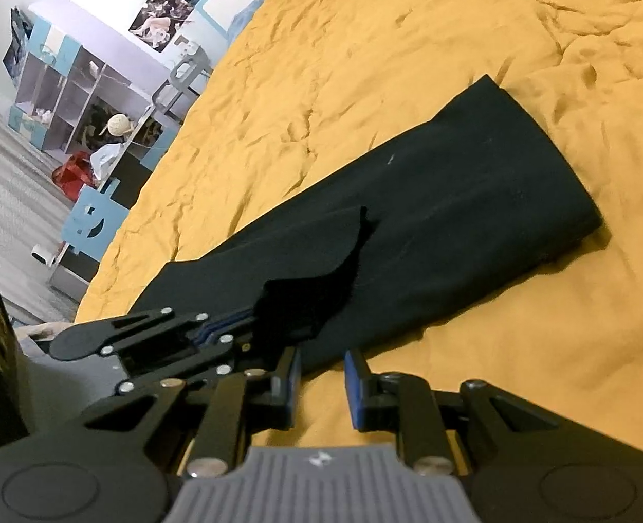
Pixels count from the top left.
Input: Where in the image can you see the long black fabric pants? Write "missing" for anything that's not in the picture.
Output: [455, 207]
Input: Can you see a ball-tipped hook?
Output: No
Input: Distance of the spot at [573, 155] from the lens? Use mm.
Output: 161
